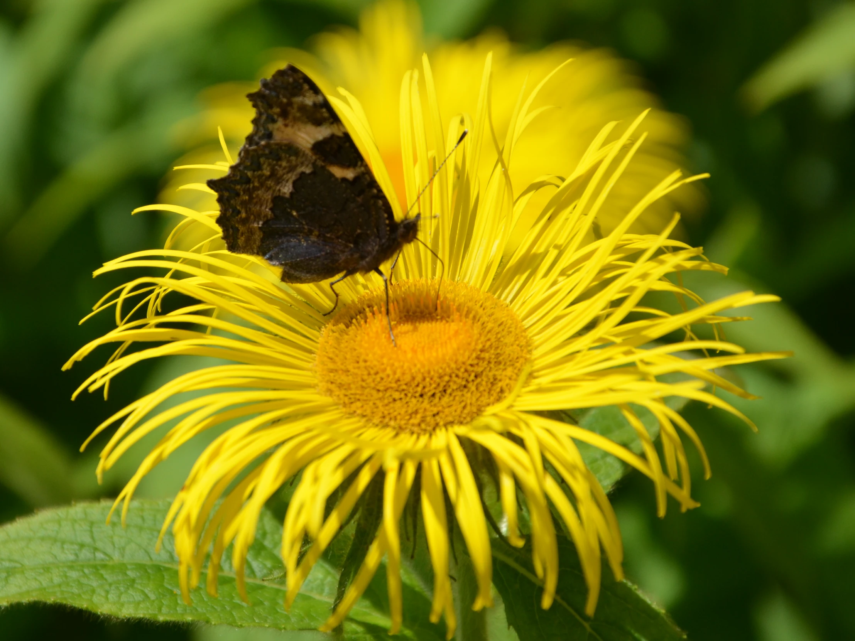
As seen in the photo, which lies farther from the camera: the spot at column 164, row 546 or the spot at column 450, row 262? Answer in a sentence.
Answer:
Looking at the spot at column 164, row 546 and the spot at column 450, row 262, the one further back is the spot at column 450, row 262.
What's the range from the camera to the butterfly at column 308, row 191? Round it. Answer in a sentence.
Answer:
The picture puts the butterfly at column 308, row 191 at a depth of 0.17 m.
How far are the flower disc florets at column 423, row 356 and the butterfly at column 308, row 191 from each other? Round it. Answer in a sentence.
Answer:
Taking depth into account, the flower disc florets at column 423, row 356 and the butterfly at column 308, row 191 are 0.03 m apart.
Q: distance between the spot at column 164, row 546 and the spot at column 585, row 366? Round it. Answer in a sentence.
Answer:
As the crow flies, the spot at column 164, row 546 to the spot at column 585, row 366 is 0.05 m.
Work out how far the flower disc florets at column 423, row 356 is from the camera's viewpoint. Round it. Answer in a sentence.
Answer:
In this image, the depth of the flower disc florets at column 423, row 356 is roughly 0.15 m.
